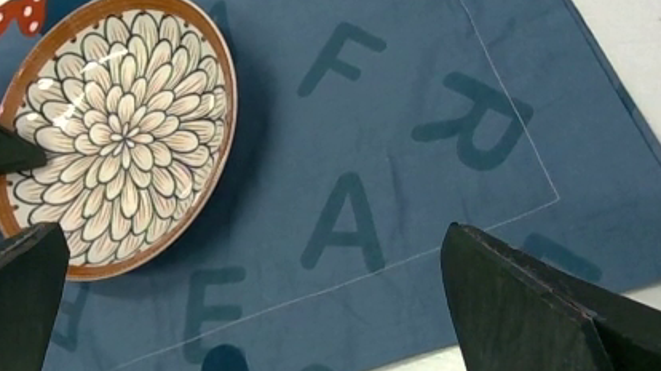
1. Hit the plate seen at (125, 93) sideways toward the nearest side edge of the frame. Which way is that, left or right?
Left.
2. Reading the photo right to left like a line of Arabic text, do you come to the plate seen at (125, 93) before or after the photo's centre?
After.
